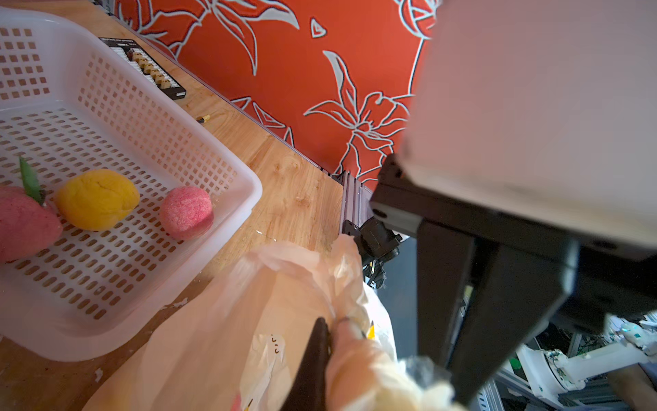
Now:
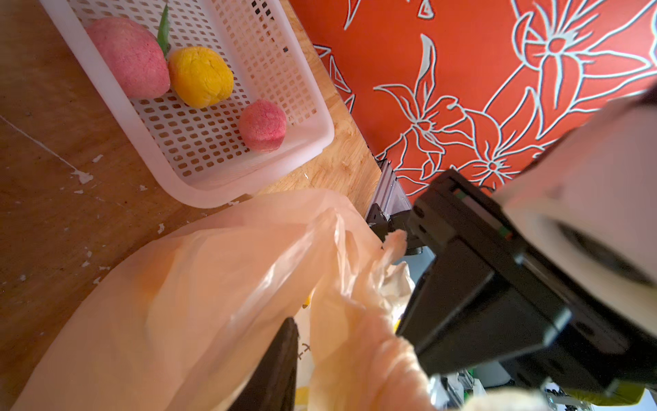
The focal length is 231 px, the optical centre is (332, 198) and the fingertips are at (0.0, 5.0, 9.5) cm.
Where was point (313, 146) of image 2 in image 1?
[243, 207]
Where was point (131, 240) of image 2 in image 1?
[63, 408]
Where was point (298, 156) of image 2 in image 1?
[227, 225]
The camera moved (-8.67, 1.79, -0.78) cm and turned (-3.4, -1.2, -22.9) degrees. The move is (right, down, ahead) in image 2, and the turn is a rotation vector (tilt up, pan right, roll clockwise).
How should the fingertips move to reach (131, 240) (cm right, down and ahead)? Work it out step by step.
Match in image 1: (63, 408)
Lens distortion: small
Without the rotation = (63, 408) rotated by (3.4, 1.2, 22.9) degrees = (30, 269)
Parallax in x = 30 - 131 = -101 px
Pixels from centre = 30 - 332 = -302 px
Depth = (focal length * move right - pixels from centre * move ahead) / parallax = (231 * (-8.67) - (-302) * (-0.78)) / (-101) = (-2002.77 - 235.56) / (-101) = -2238.33 / (-101) = 22.2 cm
Right of the camera: about -19.4 cm
Down from the camera: about 3.8 cm
Offset = (right, down, depth) - fingertips = (-19.4, 3.8, 22.2) - (0.0, 5.0, 9.5) = (-19.4, -1.2, 12.7) cm
Would the fingertips close on that exact spot? no
